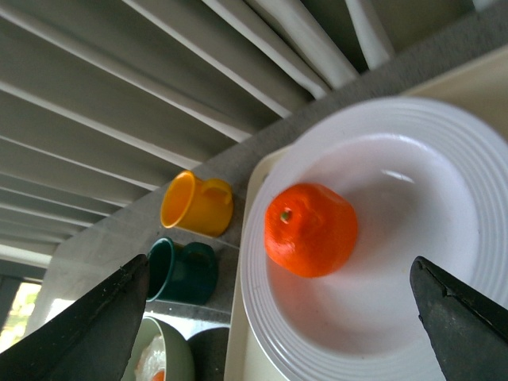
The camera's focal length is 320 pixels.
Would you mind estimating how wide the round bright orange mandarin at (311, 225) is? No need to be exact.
It measures about 7 centimetres.
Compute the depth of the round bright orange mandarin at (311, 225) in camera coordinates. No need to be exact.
That's 22 centimetres.
